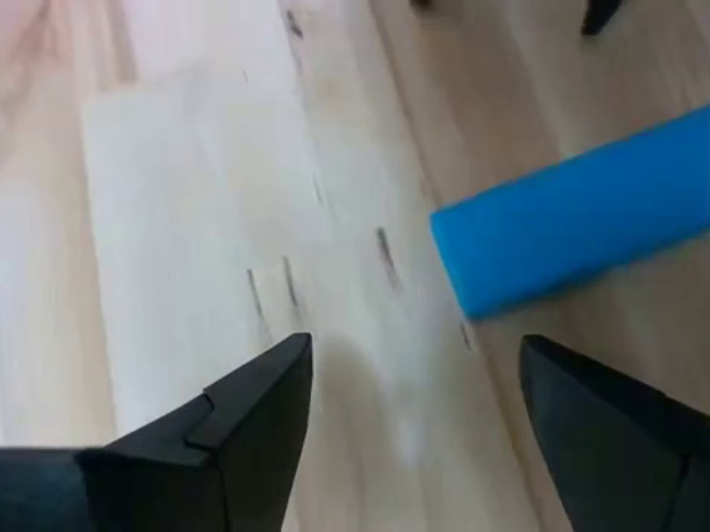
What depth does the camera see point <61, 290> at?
0.141 meters
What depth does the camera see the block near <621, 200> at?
0.105 meters
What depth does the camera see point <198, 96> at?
0.146 meters
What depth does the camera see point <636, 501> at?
0.064 meters
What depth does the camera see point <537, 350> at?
0.093 meters
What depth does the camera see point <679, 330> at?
0.106 meters
